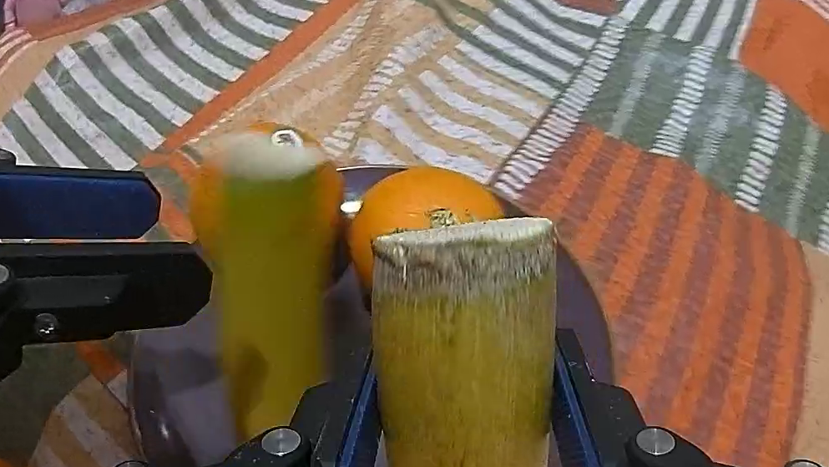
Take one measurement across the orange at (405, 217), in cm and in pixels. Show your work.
Real size: about 5.6 cm
Opposite edges: (349, 248), (475, 180)
Size in the image = sqrt((475 - 349)^2 + (248 - 180)^2) = 143 px
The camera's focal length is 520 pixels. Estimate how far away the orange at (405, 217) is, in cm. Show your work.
Distance = focal length * real size / size in the image = 520 * 5.6 / 143 = 20.4 cm
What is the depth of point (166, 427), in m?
0.16
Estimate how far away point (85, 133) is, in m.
0.26
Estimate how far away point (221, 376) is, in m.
0.18
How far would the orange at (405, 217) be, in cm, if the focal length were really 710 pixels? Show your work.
Distance = focal length * real size / size in the image = 710 * 5.6 / 143 = 27.8 cm
